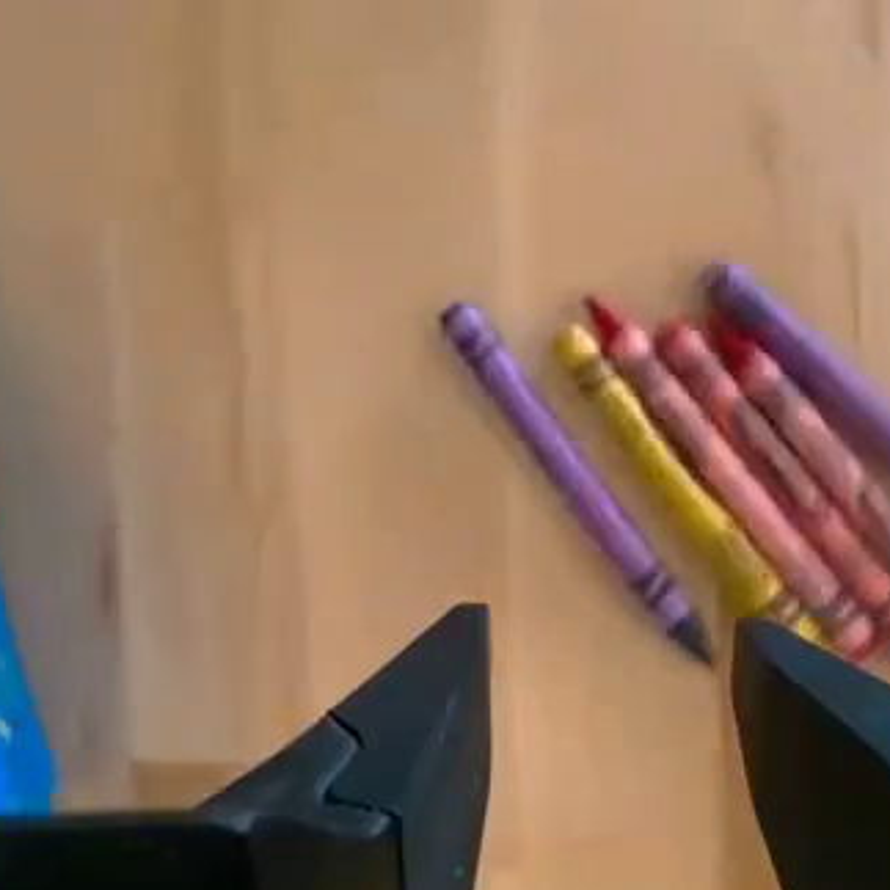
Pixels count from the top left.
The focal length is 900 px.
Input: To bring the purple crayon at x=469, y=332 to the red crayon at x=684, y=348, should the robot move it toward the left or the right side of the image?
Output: right
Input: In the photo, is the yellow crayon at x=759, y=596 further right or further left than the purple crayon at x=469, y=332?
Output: right
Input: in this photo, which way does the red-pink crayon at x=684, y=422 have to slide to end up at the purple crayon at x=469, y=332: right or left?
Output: left
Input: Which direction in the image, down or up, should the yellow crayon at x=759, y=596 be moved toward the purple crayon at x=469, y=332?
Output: up
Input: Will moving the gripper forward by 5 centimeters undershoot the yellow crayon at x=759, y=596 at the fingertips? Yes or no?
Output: yes
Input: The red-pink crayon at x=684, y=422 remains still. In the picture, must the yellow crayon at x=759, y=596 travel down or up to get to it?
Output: up
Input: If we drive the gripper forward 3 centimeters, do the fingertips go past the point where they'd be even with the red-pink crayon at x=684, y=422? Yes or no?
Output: no
